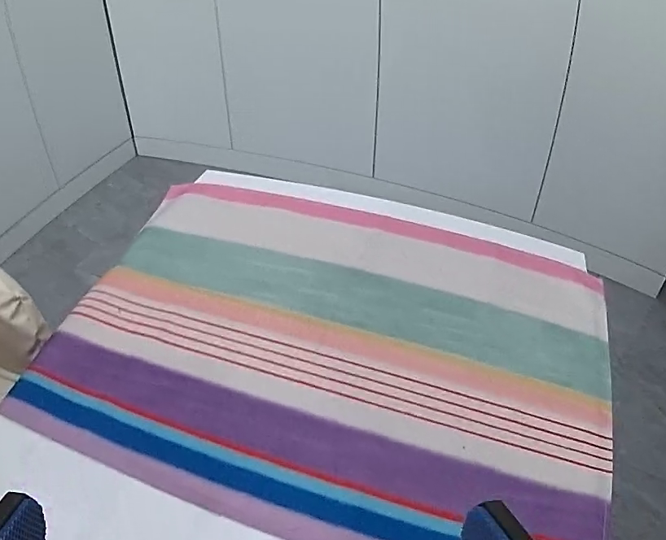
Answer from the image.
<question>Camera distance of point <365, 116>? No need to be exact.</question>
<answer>I'd say 135 cm.</answer>
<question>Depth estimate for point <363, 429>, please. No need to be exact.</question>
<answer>Point <363, 429> sits about 40 cm away.</answer>
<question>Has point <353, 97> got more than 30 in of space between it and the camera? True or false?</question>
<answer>True</answer>
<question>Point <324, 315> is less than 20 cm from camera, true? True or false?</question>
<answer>False</answer>
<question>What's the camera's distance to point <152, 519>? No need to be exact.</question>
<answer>I'd estimate 33 cm.</answer>
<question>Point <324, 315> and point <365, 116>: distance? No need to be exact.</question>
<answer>98 cm</answer>
